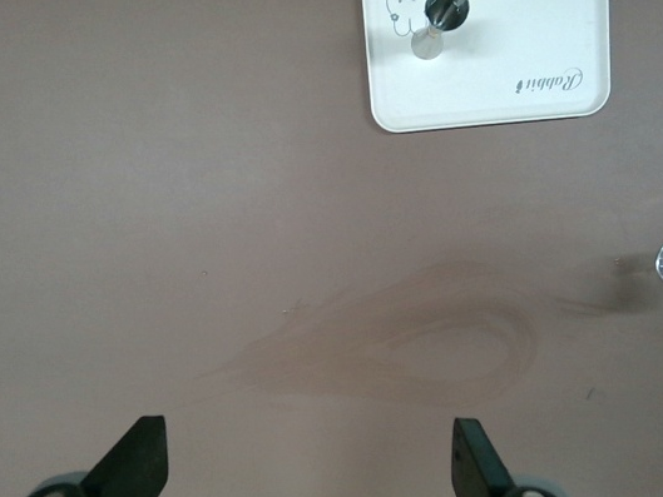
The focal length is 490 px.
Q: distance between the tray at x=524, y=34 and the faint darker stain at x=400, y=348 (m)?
0.443 meters.

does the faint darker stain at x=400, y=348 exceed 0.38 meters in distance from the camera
Yep.

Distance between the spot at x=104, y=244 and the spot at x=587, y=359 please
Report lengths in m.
0.687 meters.

